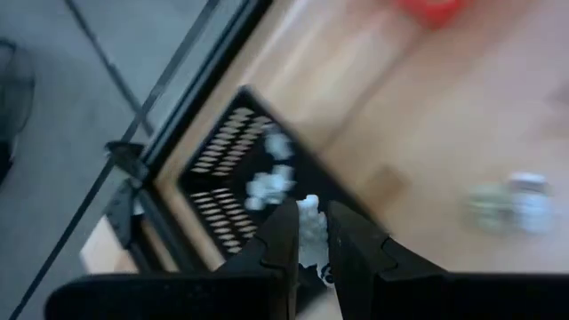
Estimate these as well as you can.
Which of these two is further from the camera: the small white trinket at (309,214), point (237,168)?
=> Point (237,168) is deeper.
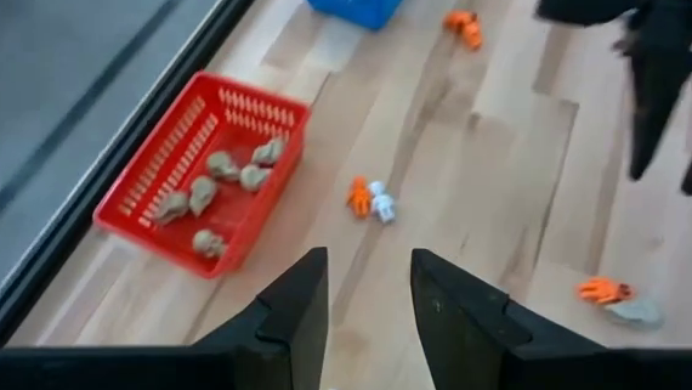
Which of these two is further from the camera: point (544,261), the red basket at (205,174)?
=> The red basket at (205,174) is deeper.
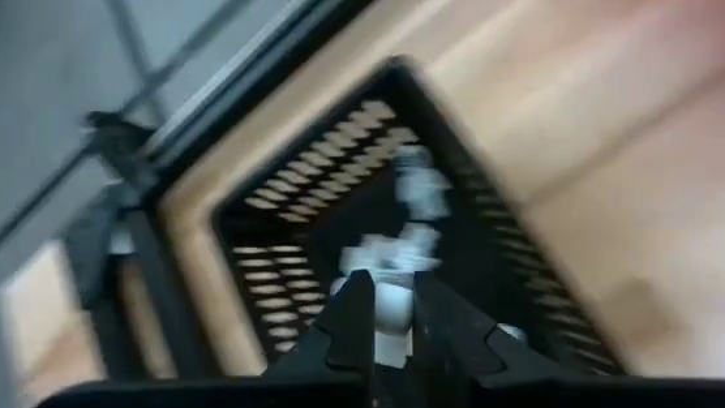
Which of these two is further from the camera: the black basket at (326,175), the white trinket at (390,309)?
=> The black basket is deeper.
